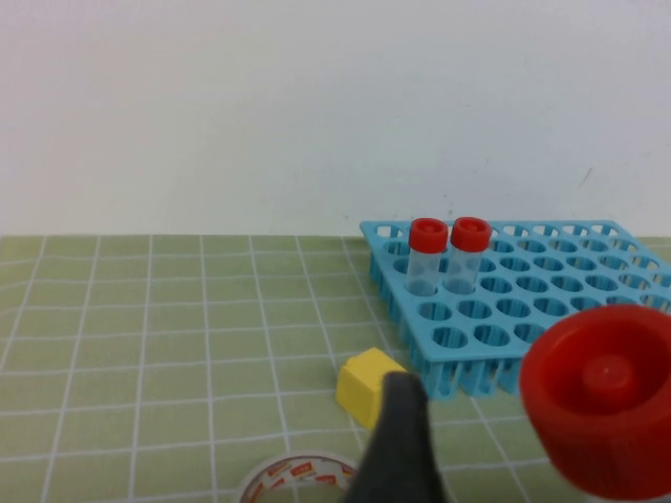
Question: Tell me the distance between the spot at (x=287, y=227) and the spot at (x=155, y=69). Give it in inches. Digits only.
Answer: 8.2

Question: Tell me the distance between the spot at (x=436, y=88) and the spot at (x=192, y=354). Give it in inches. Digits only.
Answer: 13.7

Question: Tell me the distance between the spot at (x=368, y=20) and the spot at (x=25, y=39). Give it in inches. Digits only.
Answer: 11.7

